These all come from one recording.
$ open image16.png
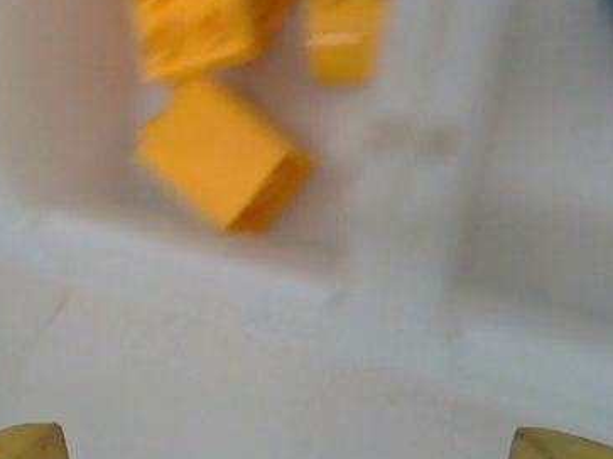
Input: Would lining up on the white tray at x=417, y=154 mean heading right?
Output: yes
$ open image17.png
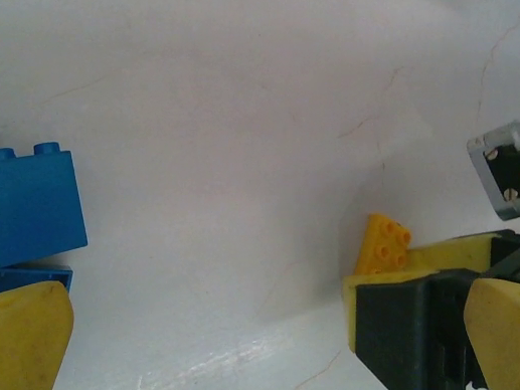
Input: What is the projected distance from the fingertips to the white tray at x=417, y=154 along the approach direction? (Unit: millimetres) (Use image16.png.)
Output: about 52 mm
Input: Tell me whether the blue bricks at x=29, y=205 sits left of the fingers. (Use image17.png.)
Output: yes
